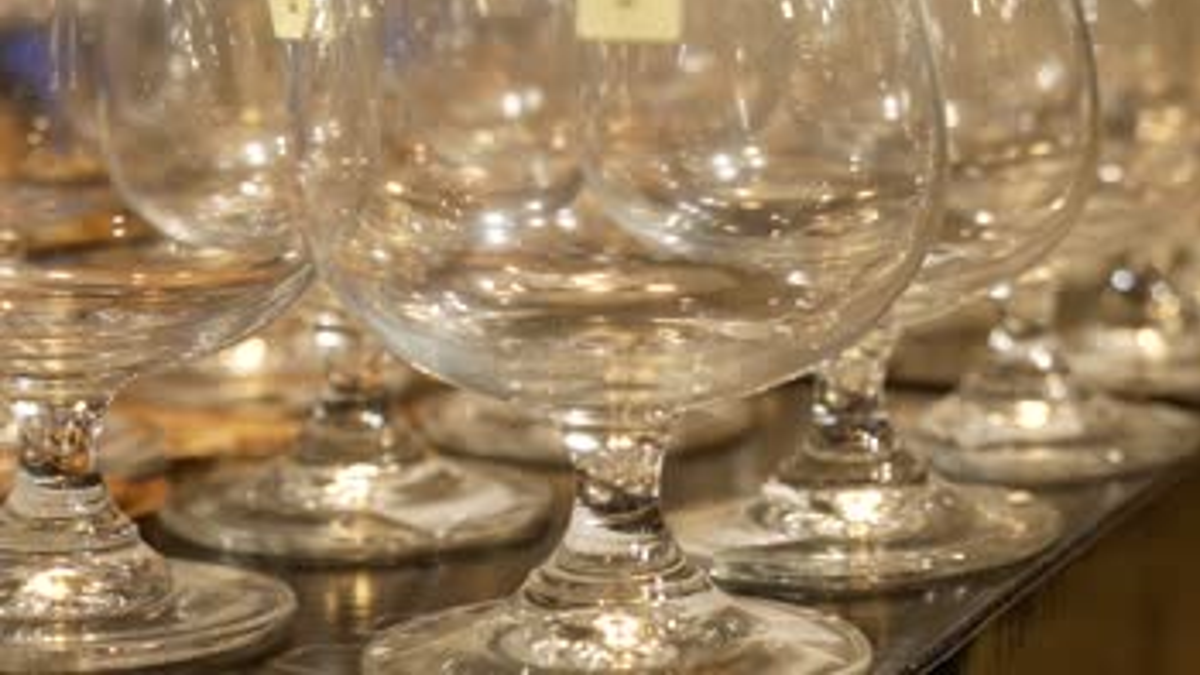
1. In this picture, how far from the camera is the glass foot near column 358, row 508 in centimetres? Tell me briefly.
94.0 cm, roughly.
2. From this vantage point, how far off is the glass stem near column 615, row 525 in centimetres? Tell me briefly.
About 81.5 cm from the camera.
3. How far off is the glass foot near column 358, row 508 from the glass stem near column 615, row 525 in centimetres? Tell me briefly.
Straight line: 13.6 cm.
4. Would the wine glass near column 975, row 248 be more than 66 cm from the camera in this shot?
yes
5. Of point column 245, row 118 and point column 1136, row 121, is the latter farther from the camera?
yes
6. Point column 276, row 402 is how far from the camera in centimetres? Answer in a sentence.
The camera is 107.8 cm from point column 276, row 402.
7. point column 180, row 525 further than 200 cm from cam
no
8. Tell me the distance between point column 180, row 525 and the wine glass near column 975, row 248. Answer in centimetres. Answer in a sentence.
It's about 15.7 cm.
